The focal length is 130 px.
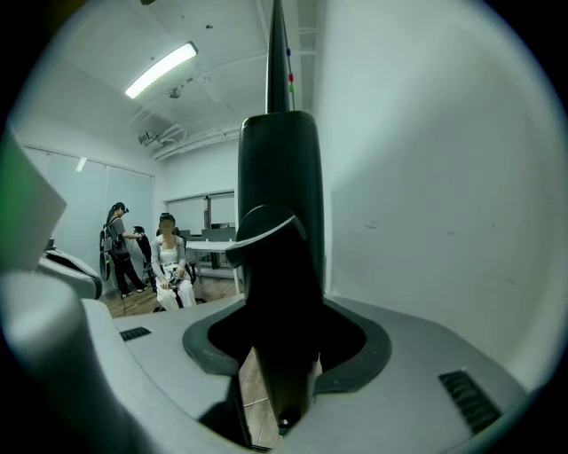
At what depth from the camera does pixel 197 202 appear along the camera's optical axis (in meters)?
2.70

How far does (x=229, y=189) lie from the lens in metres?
2.50

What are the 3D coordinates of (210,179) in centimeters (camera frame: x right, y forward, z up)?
(-159.9, 255.1, 101.8)

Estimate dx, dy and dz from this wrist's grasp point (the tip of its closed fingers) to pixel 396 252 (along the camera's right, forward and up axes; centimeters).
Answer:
(40.8, 29.8, -3.8)

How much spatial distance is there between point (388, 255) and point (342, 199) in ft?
2.20

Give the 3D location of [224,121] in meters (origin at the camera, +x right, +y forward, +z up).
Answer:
(-1.380, 2.382, 2.354)

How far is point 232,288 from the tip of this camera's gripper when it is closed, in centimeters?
245.7

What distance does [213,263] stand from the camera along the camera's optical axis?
9.230ft

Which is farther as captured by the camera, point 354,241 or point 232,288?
point 232,288

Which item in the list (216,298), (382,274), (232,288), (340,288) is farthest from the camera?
(232,288)

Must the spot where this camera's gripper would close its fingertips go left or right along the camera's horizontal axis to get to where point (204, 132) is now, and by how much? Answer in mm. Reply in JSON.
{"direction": "left", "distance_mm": 1625}

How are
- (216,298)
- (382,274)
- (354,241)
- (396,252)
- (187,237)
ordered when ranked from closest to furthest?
(396,252) → (382,274) → (354,241) → (216,298) → (187,237)

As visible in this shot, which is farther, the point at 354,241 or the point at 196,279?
the point at 196,279

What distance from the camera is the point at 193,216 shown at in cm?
272.6

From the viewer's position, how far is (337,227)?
1200mm

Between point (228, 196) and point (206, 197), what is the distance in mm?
566

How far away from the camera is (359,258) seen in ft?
2.39

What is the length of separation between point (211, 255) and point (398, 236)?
326.5cm

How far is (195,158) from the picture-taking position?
2.56 metres

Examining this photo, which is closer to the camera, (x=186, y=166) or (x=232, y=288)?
(x=232, y=288)

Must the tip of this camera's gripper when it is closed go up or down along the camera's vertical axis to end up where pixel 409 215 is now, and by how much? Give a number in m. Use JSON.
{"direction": "up", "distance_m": 0.089}

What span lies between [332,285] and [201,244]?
2216 mm

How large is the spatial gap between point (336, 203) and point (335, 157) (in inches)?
16.59

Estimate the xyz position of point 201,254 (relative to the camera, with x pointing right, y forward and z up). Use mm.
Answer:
(-2038, 2876, -663)

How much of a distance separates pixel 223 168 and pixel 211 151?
0.56 m

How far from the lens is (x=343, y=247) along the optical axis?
103.2cm

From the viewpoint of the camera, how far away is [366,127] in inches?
20.05
